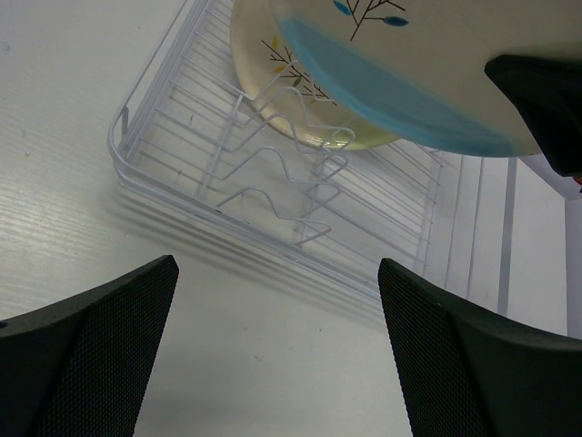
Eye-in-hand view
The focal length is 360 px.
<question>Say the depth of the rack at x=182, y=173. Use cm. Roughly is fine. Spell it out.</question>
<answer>thirty-two centimetres</answer>
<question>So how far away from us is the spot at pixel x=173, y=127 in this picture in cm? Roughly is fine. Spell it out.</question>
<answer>thirty-two centimetres</answer>
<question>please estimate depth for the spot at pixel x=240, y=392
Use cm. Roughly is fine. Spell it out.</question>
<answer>thirty-two centimetres</answer>
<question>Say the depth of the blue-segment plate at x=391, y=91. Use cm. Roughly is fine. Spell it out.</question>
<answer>twenty-four centimetres</answer>
